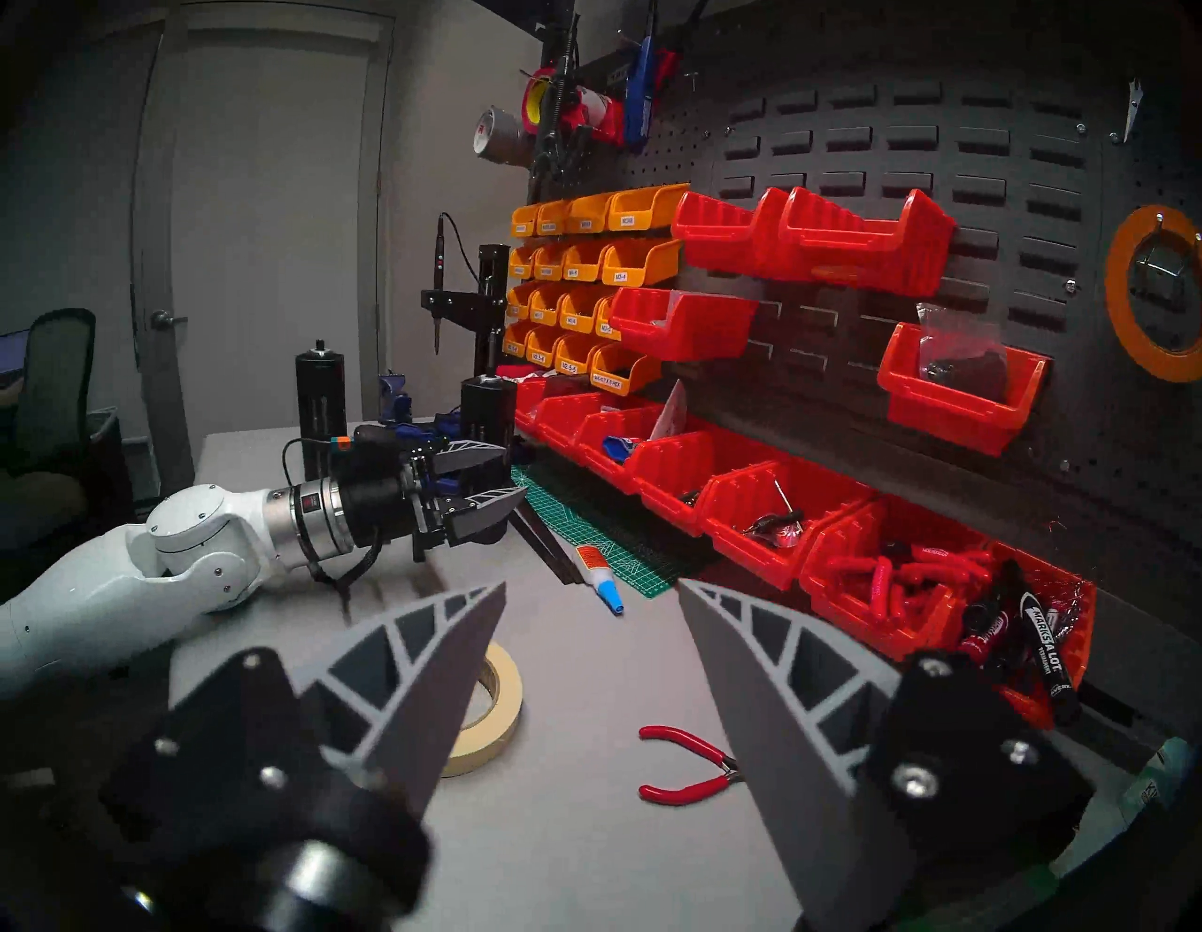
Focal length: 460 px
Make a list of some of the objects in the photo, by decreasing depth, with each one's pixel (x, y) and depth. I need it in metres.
1. red plastic bin: [530, 392]; 0.728 m
2. orange plastic bin: [632, 262]; 0.675 m
3. red plastic bin: [558, 420]; 0.665 m
4. red plastic bin: [638, 422]; 0.628 m
5. green cutting mat: [640, 549]; 0.594 m
6. red plastic bin: [674, 477]; 0.543 m
7. black cylinder: [320, 371]; 0.540 m
8. black cylinder: [488, 403]; 0.504 m
9. red plastic bin: [664, 324]; 0.474 m
10. red plastic bin: [735, 500]; 0.448 m
11. red plastic bin: [715, 234]; 0.410 m
12. red plastic bin: [841, 600]; 0.333 m
13. red plastic bin: [830, 243]; 0.328 m
14. beige masking tape roll: [477, 743]; 0.285 m
15. red-handled pliers: [699, 792]; 0.284 m
16. red plastic bin: [962, 418]; 0.279 m

